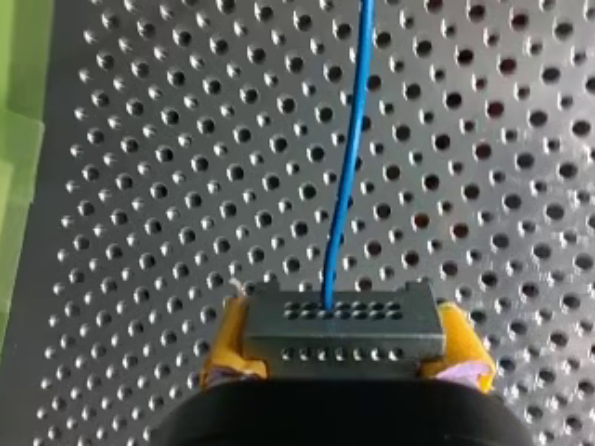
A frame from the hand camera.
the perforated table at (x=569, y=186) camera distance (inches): 10
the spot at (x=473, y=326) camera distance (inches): 11
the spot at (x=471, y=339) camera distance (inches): 5
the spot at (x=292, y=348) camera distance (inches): 5
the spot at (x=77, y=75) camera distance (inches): 12
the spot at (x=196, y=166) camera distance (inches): 12
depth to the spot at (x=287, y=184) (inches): 12
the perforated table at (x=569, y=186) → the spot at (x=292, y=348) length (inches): 8
